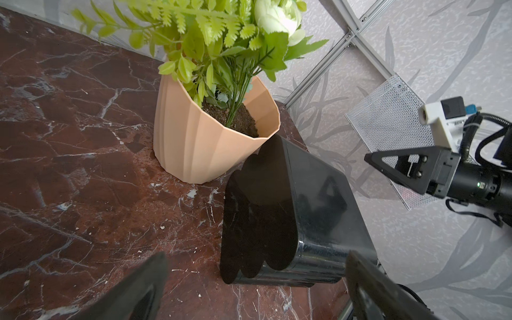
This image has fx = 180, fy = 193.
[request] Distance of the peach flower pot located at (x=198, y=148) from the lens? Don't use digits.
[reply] Ten inches.
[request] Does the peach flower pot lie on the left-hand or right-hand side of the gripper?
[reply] Left.
